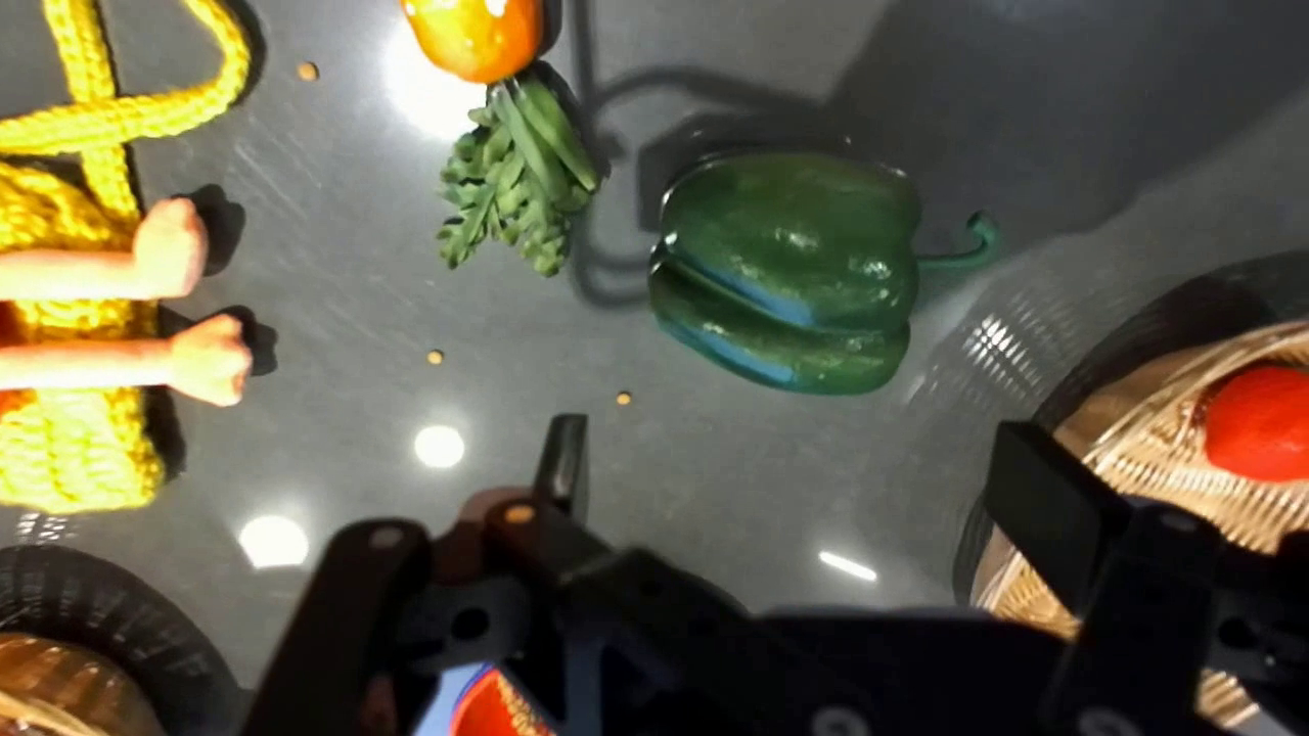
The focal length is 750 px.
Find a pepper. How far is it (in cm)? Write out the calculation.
Location: (783, 264)
Edge pixels: (657, 245), (917, 293)
Apparent size = √((917 - 657)² + (293 - 245)²) = 264 px
True size ≈ 7.9 cm
Distance = focal length × true size / apparent size = 750 × 7.9 / 264 = 22.4 cm
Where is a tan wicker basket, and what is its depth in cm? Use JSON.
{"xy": [1133, 432], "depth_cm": 26.3}
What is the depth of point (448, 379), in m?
0.31
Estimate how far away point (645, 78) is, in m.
0.26
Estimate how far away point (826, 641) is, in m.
0.09
